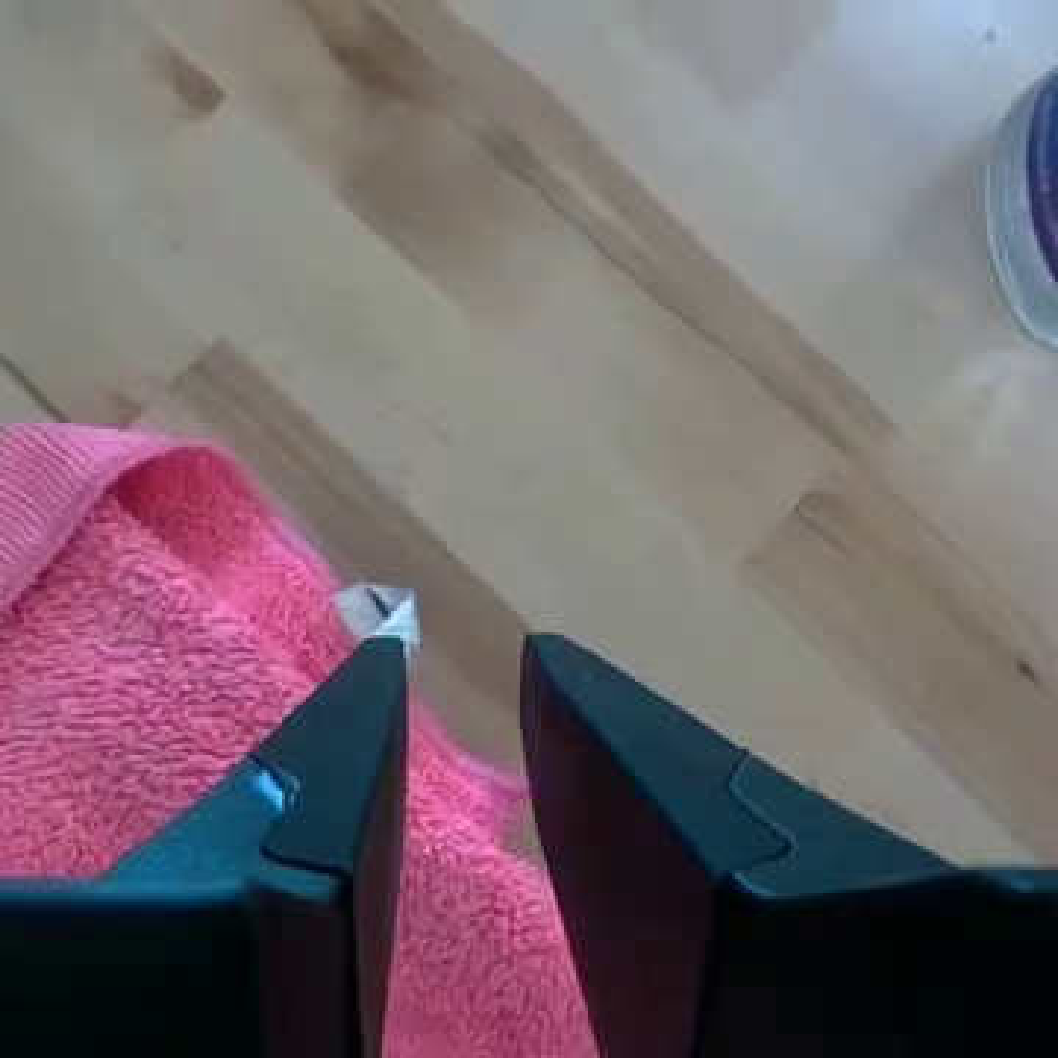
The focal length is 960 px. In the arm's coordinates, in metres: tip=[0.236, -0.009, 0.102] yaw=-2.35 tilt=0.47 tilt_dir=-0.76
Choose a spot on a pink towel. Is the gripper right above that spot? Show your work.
Pink towel: pixel (136, 633)
Going straight down, the gripper lands at: (444, 658)
Error right in the picture ≈ -0.064 m
Error up in the picture ≈ 0.006 m
Picture right, in the arm's axes = (cos(yaw), sin(yaw)) = (cos(-2.35), sin(-2.35)) = (-0.703, -0.711)
Picture up, in the arm's axes = (-sin(yaw), cos(yaw)) = (0.711, -0.703)
Move = error right · picture right + error up · picture up = -0.064 · (-0.703, -0.711) + 0.006 · (0.711, -0.703) = (0.049, 0.041) m
Goal = tip + move = (0.236, -0.009) + (0.049, 0.041) = (0.285, 0.032) m
Length of the move = √(0.049² + 0.041²) = 0.064 m
Lined up (within 0.02 m)? 0.064 ≥ 0.02, so no
